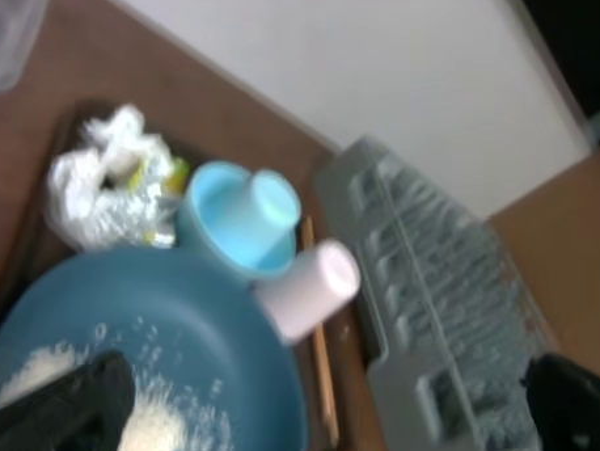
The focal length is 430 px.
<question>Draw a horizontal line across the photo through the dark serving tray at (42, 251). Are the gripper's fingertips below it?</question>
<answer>Yes.</answer>
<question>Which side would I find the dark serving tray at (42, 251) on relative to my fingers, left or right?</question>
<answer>Left, judging by the image.</answer>
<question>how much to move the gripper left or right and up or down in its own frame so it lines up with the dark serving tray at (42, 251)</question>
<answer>Move 0.194 m to the left and 0.070 m down.</answer>
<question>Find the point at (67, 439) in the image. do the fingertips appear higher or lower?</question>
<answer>In the image, the fingertips appear higher than the point at (67, 439).</answer>
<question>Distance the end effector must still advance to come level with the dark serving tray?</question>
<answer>0.178 m or so.</answer>
